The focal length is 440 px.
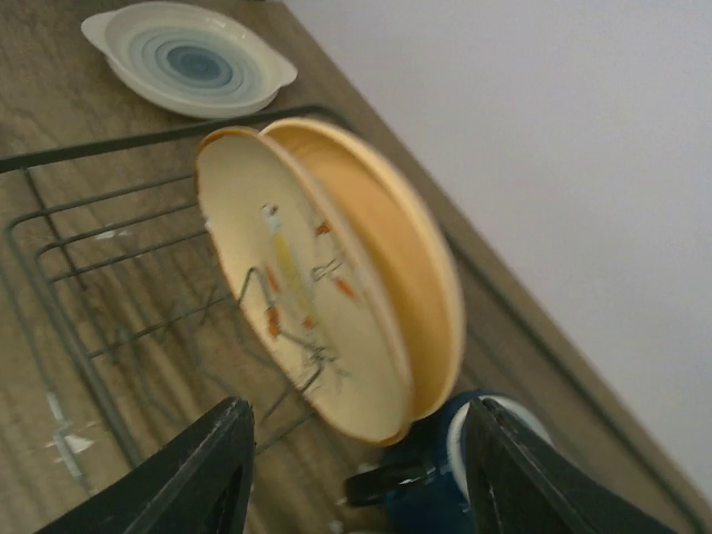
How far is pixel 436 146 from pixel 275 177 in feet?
1.175

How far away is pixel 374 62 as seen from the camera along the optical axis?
0.568 m

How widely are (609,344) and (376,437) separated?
1.063 feet

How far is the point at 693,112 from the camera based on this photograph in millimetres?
336

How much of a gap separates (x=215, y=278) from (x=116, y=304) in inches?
2.98

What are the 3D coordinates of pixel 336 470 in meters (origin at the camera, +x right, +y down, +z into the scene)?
(-0.012, 0.146, 0.311)

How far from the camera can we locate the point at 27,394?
26.8 cm

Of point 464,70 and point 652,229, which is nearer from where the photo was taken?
point 652,229

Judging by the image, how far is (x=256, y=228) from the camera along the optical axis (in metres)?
0.279

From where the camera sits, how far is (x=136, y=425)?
0.922 feet

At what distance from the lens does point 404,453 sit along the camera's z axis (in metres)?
0.271

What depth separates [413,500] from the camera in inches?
10.17

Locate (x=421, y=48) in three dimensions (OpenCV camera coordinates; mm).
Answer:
(79, -256, 505)

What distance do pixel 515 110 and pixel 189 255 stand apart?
13.73 inches

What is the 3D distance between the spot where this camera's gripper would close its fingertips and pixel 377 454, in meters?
0.257

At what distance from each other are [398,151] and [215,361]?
1.178 feet

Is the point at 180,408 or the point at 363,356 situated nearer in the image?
the point at 363,356

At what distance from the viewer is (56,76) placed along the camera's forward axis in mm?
420

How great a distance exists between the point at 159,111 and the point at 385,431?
15.41 inches

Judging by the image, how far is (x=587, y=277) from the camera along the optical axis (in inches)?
17.42

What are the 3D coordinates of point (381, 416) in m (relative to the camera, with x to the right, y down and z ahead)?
(0.015, 0.083, 0.240)

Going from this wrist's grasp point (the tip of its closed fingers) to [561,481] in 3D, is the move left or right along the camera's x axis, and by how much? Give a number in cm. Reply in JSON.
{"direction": "right", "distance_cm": 2.7}

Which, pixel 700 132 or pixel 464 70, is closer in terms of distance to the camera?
pixel 700 132

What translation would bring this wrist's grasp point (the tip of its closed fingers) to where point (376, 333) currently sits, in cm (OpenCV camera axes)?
(1.0, -0.2, 11.9)

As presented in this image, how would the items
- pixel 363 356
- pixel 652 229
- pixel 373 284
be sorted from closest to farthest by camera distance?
1. pixel 373 284
2. pixel 363 356
3. pixel 652 229

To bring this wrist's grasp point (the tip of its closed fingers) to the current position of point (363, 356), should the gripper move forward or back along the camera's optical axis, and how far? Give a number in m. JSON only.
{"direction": "forward", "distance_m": 0.145}

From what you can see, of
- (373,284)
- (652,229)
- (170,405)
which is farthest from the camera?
(652,229)
